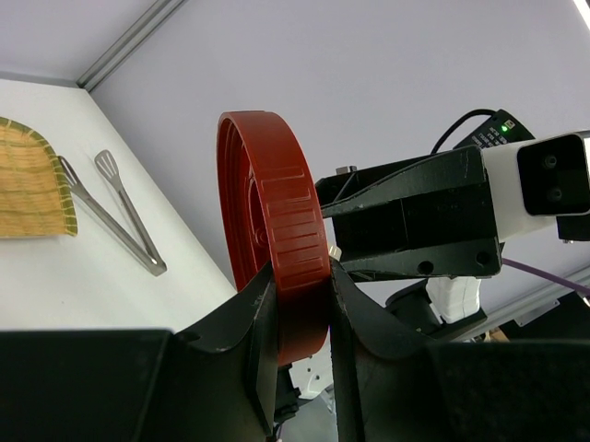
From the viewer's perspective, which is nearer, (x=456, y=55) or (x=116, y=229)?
(x=116, y=229)

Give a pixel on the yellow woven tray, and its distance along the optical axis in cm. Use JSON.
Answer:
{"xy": [28, 184], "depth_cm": 54.7}

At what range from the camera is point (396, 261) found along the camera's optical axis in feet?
0.66

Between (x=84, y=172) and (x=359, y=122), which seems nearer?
(x=84, y=172)

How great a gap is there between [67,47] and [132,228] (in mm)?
390

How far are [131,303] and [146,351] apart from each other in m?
0.65

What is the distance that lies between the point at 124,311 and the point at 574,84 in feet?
3.12

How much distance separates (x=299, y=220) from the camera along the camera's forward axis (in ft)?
0.39

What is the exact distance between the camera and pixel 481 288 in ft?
2.95

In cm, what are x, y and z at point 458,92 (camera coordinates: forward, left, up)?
(75.2, -33.4, 27.2)

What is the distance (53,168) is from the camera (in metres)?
0.58

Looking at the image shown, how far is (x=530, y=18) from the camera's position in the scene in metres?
0.70

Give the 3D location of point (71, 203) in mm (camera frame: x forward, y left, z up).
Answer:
(570, 365, 30)

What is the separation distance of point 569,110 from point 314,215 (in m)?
0.85

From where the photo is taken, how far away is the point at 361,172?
237mm

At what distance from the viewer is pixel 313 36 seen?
76.2 cm

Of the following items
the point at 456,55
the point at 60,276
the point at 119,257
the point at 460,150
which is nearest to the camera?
the point at 460,150

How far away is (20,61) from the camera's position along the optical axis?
2.183ft
